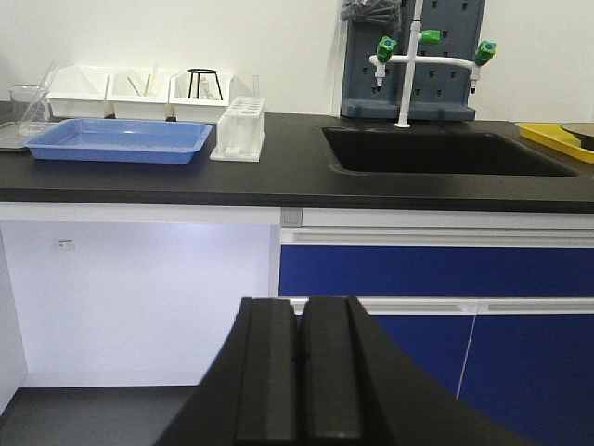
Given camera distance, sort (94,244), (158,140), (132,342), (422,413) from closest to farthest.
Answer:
(422,413) < (158,140) < (94,244) < (132,342)

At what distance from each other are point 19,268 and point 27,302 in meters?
0.101

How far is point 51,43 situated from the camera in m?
1.346

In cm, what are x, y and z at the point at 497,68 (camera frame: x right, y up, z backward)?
(64.0, 44.7, -146.6)

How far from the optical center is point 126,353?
130.5 cm

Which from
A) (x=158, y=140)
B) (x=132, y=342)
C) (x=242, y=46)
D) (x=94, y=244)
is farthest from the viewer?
(x=242, y=46)

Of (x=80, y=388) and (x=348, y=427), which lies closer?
(x=348, y=427)

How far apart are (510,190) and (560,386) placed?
1.561 feet

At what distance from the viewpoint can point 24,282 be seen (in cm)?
120.3

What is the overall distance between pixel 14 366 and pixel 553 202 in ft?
4.417

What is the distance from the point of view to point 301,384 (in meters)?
0.087

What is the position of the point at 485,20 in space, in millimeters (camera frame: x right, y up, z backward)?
(581, 573, -1408)

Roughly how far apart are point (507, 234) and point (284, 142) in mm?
526

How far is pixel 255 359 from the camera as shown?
3.57 inches

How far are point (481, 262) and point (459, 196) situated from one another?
0.155 m

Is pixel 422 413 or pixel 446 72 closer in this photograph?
pixel 422 413

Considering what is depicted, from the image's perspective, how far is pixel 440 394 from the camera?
0.078 metres

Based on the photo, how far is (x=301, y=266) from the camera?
84.2cm

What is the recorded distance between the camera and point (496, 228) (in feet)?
2.758

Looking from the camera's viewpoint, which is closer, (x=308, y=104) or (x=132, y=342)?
(x=132, y=342)

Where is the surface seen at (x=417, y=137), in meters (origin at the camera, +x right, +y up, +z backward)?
(0.344, 0.203, -1.298)

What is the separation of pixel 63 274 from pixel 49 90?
0.477 meters

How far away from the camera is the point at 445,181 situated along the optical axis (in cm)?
87.0
